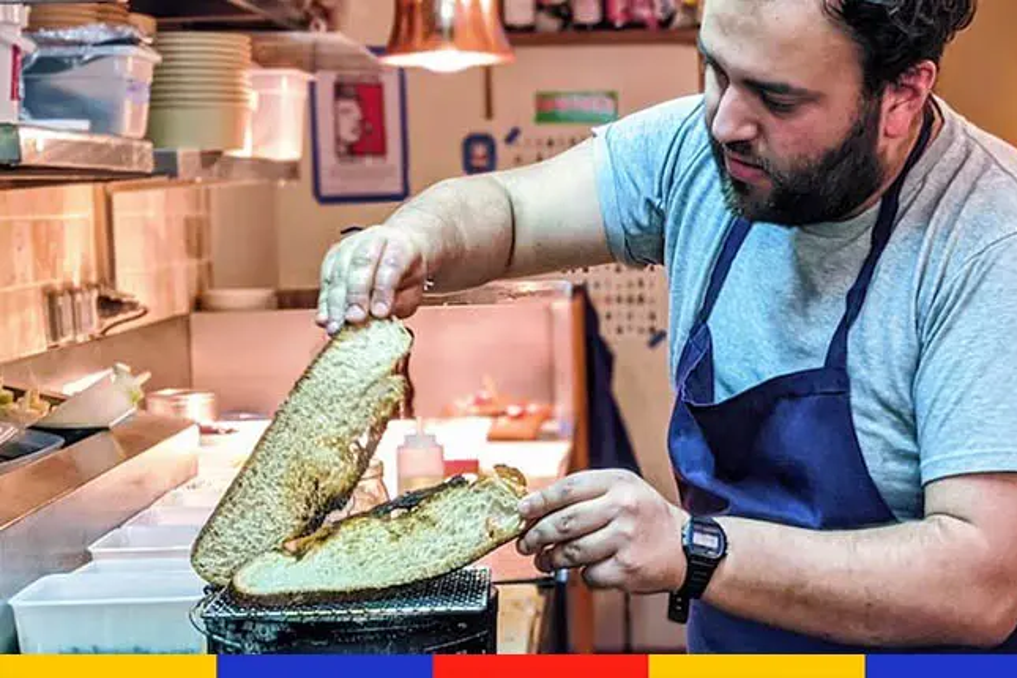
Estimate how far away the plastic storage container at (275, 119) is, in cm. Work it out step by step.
Opposite edges: (280, 68), (271, 159)
True span ≈ 19.4 cm
Span in pixels = √((280 − 271)² + (159 − 68)²) = 91 px
Focal length ≈ 1810 px
Distance from the camera = focal length × true span / span in pixels = 1810 × 19.4 / 91 = 385.9 cm
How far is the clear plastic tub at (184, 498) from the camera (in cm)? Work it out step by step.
Opposite edges: (159, 498), (219, 500)
True span ≈ 8.4 cm
Span in pixels = √((219 − 159)² + (500 − 498)²) = 60 px
Distance from the camera = focal length × true span / span in pixels = 1810 × 8.4 / 60 = 253.4 cm
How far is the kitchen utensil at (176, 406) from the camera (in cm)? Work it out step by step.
Opposite edges: (144, 399), (217, 409)
True span ≈ 11.4 cm
Span in pixels = √((217 − 144)² + (409 − 399)²) = 74 px
Distance from the camera = focal length × true span / span in pixels = 1810 × 11.4 / 74 = 278.8 cm
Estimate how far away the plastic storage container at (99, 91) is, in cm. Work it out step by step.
Opposite edges: (22, 91), (151, 91)
True span ≈ 18.8 cm
Span in pixels = 151 − 22 = 129 px
Distance from the camera = focal length × true span / span in pixels = 1810 × 18.8 / 129 = 263.8 cm
